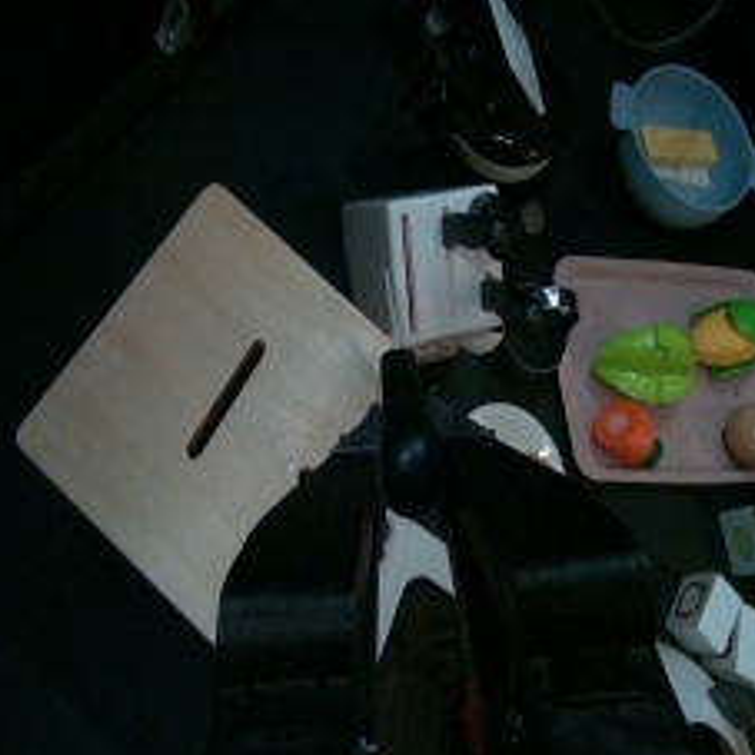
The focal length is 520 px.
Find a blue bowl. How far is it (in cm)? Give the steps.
Pixel: (666, 94)
Edges: (624, 175), (737, 112)
Size in the image = sqrt((737 - 624)**2 + (175 - 112)**2) = 129 px
Real size ~ 10.8 cm
Depth = focal length * real size / size in the image = 520 * 10.8 / 129 = 43.5 cm
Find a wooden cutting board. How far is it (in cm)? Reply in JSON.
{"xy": [118, 434], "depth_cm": 25.6}
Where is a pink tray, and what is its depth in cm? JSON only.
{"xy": [616, 297], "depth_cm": 44.1}
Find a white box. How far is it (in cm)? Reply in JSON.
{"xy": [703, 613], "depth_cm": 34.3}
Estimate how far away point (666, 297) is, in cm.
44.8
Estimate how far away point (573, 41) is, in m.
0.516
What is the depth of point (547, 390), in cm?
41.1
